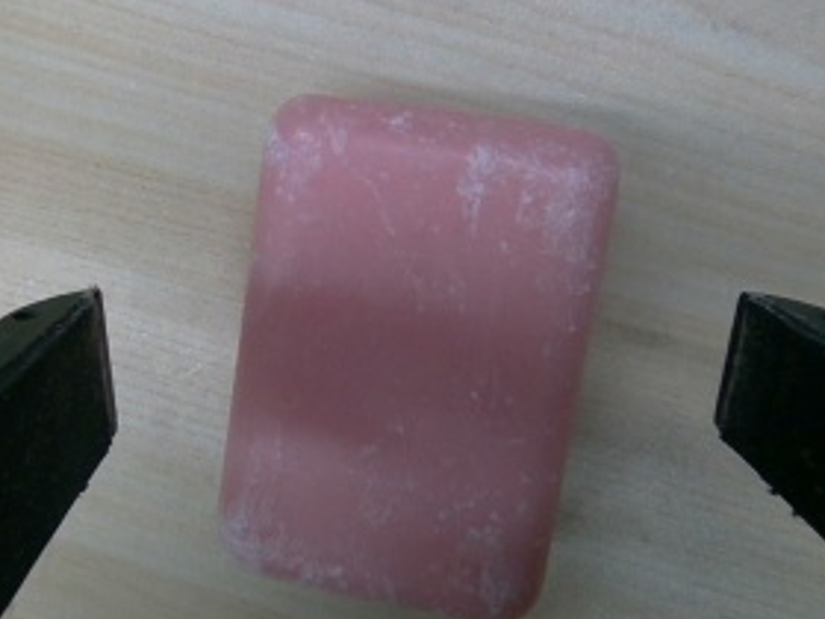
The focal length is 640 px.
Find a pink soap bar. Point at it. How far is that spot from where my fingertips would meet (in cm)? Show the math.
Where the fingertips would meet: at (409, 311), depth: about 11.2 cm
Pink soap bar: at (434, 210), depth: about 9.0 cm
Ahead = object depth - fingertip depth = 9.0 - 11.2 = -2.2 cm
Right of the fingertips: about 0.2 cm
Down from the fingertips: about -1.5 cm
Total distance = sqrt(ahead^2 + right^2 + down^2) = sqrt((-2.2)^2 + 0.2^2 + (-1.5)^2) = 2.7 cm
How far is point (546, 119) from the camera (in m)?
0.12
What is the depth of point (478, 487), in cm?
9.3
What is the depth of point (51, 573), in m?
0.14
